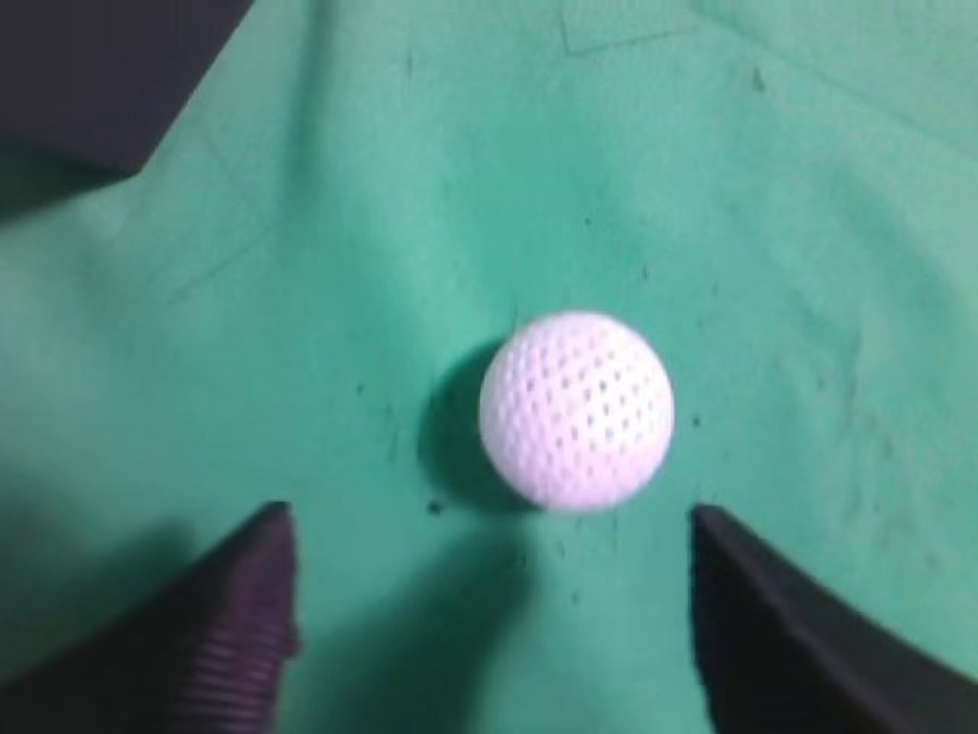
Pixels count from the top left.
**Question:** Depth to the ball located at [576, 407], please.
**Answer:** roughly 0.143 metres

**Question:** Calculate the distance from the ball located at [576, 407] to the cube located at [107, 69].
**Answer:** roughly 0.110 metres

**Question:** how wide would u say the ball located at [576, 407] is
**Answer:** roughly 0.041 metres

